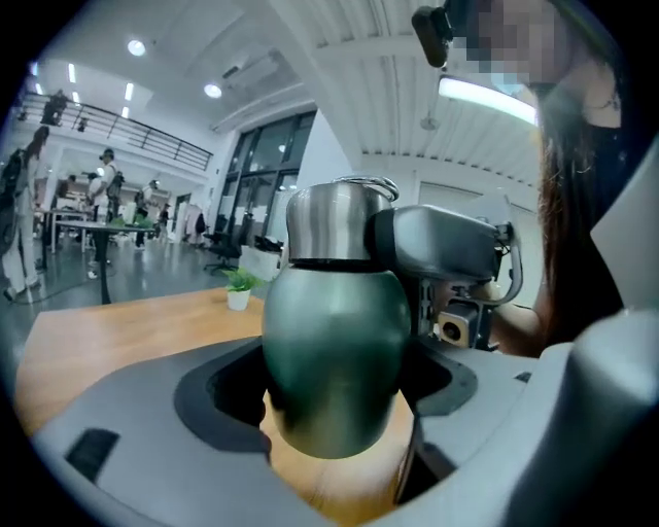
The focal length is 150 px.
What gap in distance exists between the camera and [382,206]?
69 mm

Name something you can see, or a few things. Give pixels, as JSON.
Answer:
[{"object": "lid", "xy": [330, 220]}]

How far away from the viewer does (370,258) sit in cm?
6.8

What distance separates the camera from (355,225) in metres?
0.063

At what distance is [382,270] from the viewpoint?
0.231 feet

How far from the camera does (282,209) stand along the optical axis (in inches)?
137.98
